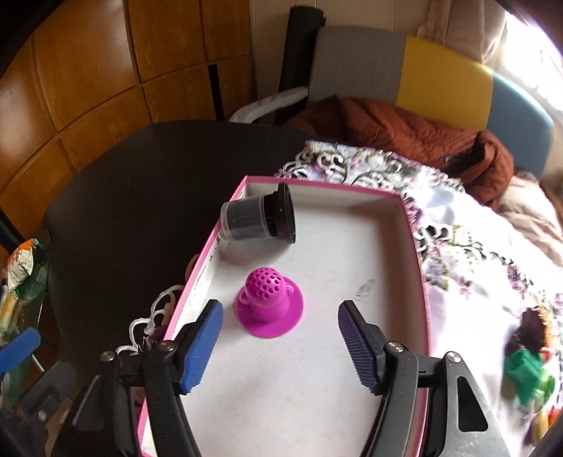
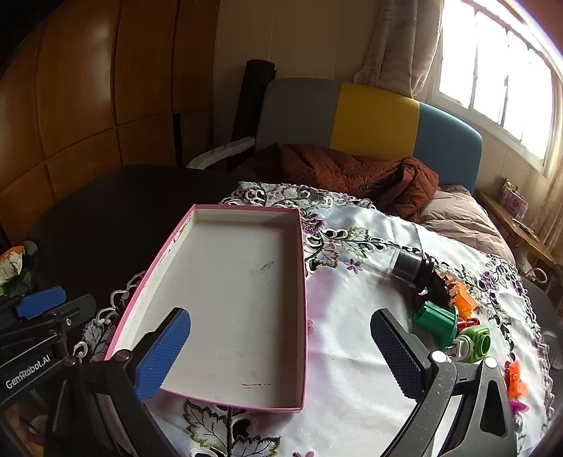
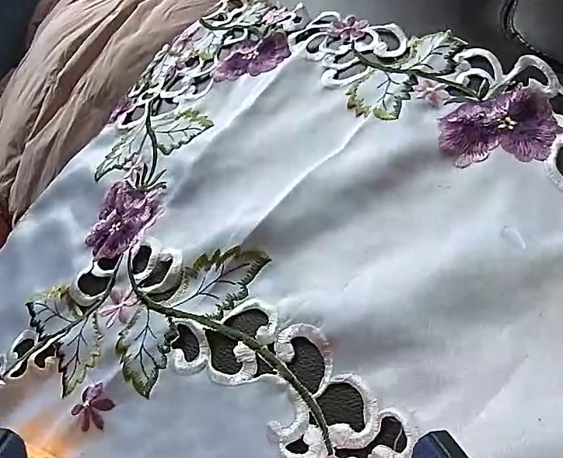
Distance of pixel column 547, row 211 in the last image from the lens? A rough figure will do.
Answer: From where the picture was taken, pixel column 547, row 211 in the last image is about 176 millimetres away.
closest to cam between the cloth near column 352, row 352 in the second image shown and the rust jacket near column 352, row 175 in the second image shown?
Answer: Between the cloth near column 352, row 352 in the second image shown and the rust jacket near column 352, row 175 in the second image shown, the lens is nearest to the cloth.
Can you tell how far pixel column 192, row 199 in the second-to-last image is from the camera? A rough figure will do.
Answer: Pixel column 192, row 199 in the second-to-last image sits 437 millimetres from the camera.
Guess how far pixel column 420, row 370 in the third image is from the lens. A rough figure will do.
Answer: The distance between the lens and pixel column 420, row 370 in the third image is 166 millimetres.
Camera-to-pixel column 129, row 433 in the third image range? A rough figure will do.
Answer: In camera coordinates, pixel column 129, row 433 in the third image has a depth of 206 millimetres.
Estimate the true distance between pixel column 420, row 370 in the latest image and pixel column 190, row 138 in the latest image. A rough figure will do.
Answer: The vector from pixel column 420, row 370 in the latest image to pixel column 190, row 138 in the latest image has a length of 213 millimetres.
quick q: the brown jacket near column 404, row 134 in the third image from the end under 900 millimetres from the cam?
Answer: yes
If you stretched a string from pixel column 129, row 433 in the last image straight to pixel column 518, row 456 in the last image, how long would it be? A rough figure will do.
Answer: A straight line from pixel column 129, row 433 in the last image to pixel column 518, row 456 in the last image would be 173 millimetres long.
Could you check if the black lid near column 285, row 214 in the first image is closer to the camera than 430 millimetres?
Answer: yes
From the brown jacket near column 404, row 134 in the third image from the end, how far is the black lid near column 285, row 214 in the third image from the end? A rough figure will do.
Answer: The distance of the brown jacket near column 404, row 134 in the third image from the end from the black lid near column 285, row 214 in the third image from the end is about 541 millimetres.
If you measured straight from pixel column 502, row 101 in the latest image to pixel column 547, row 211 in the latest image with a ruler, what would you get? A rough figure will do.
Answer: Pixel column 502, row 101 in the latest image and pixel column 547, row 211 in the latest image are 67 millimetres apart.
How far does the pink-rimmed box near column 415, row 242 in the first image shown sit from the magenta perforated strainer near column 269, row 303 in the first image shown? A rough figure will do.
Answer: The distance from the magenta perforated strainer near column 269, row 303 in the first image shown to the pink-rimmed box near column 415, row 242 in the first image shown is 141 millimetres.
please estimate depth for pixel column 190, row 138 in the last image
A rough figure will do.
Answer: The estimated depth of pixel column 190, row 138 in the last image from the camera is 310 millimetres.
